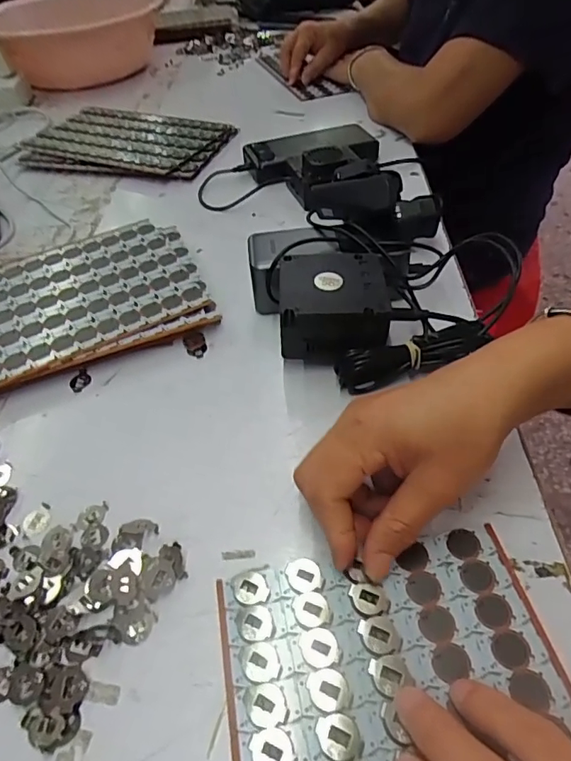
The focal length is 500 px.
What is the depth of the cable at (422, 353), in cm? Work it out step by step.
Edge pixels: (337, 379), (485, 329)
True span ≈ 11.1 cm
Apparent span = sqrt((485 - 337)^2 + (379 - 329)^2) = 156 px
Depth = focal length * true span / apparent span = 500 * 11.1 / 156 = 35.6 cm
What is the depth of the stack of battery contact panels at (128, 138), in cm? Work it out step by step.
Edge pixels: (28, 138), (218, 152)
True span ≈ 26.6 cm
Apparent span = sqrt((218 - 28)^2 + (152 - 138)^2) = 191 px
Depth = focal length * true span / apparent span = 500 * 26.6 / 191 = 69.6 cm
